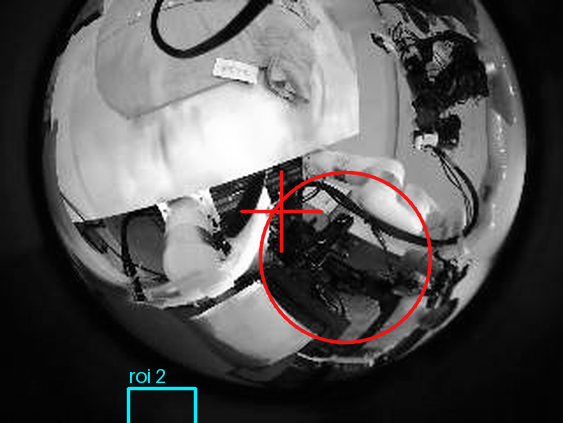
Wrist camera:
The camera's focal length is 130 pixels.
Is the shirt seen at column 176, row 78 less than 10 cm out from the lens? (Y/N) N
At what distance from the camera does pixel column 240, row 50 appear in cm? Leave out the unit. 25.5
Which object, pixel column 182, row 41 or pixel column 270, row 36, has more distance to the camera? pixel column 270, row 36
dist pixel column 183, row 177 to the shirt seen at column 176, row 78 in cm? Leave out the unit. 19.4
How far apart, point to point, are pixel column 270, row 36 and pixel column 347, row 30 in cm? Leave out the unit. 54.1
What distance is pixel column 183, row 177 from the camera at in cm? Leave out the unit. 22.6
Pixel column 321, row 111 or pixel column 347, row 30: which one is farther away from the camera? pixel column 347, row 30
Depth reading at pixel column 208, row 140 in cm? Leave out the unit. 25.1
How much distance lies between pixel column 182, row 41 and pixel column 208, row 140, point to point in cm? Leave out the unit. 21.3
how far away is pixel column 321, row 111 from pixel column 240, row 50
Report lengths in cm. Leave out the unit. 31.8
